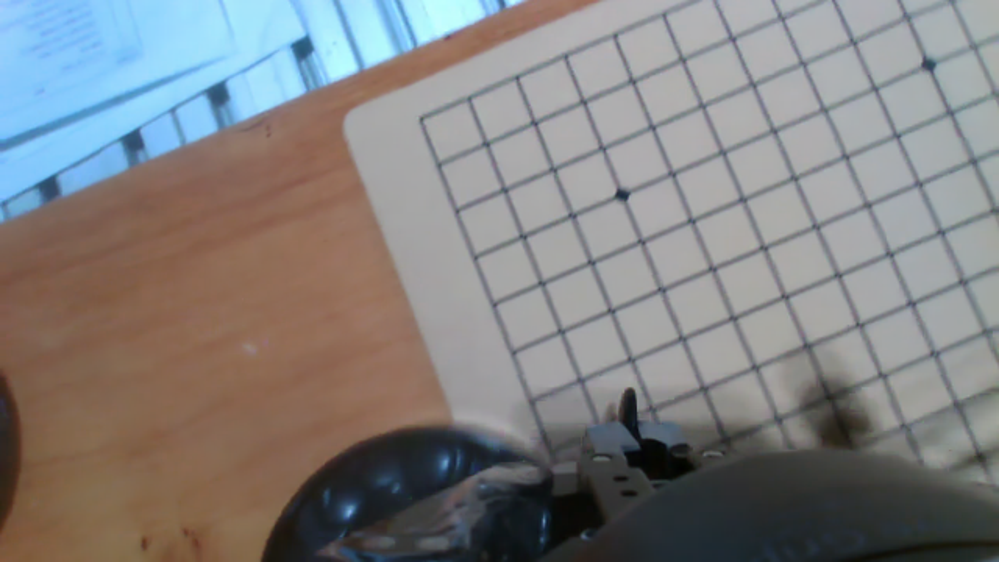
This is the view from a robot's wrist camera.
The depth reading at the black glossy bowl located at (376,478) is 27.3 centimeters.
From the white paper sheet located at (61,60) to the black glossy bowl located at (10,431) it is 17.1 centimeters.
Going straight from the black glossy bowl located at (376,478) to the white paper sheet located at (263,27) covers 21.3 centimeters.
